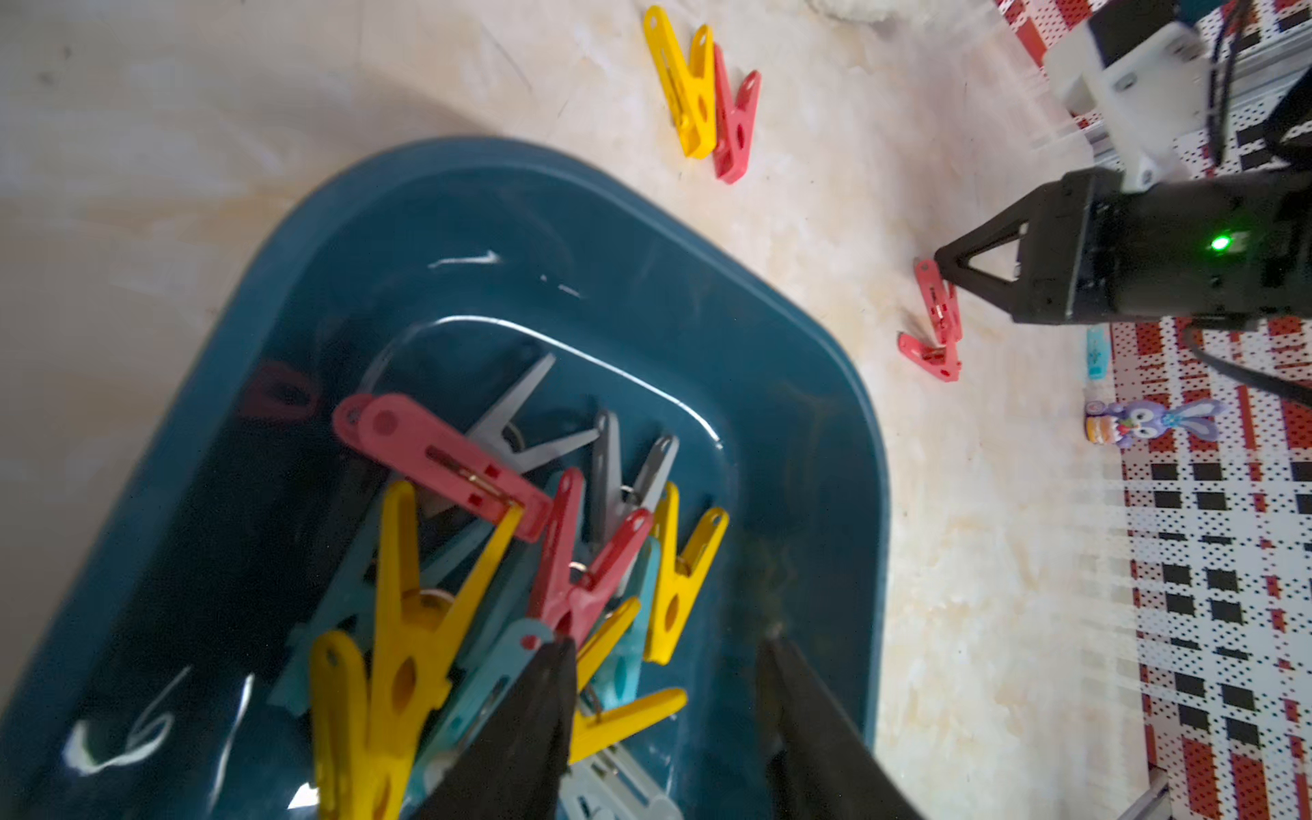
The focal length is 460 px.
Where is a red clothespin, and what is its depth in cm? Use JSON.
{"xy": [389, 428], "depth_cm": 9.6}
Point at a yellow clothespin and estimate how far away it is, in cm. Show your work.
Pixel: (685, 80)
Endpoints: (663, 87), (713, 70)
Apparent size = √((713 − 663)² + (87 − 70)²) = 53 px
Actual size ≈ 2.3 cm
Distance = focal length × actual size ÷ apparent size = 460 × 2.3 ÷ 53 = 20.0 cm
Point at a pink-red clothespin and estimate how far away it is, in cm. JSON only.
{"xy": [735, 112], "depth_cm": 20.3}
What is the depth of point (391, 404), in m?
0.09
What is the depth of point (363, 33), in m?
0.13
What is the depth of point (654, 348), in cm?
15.7
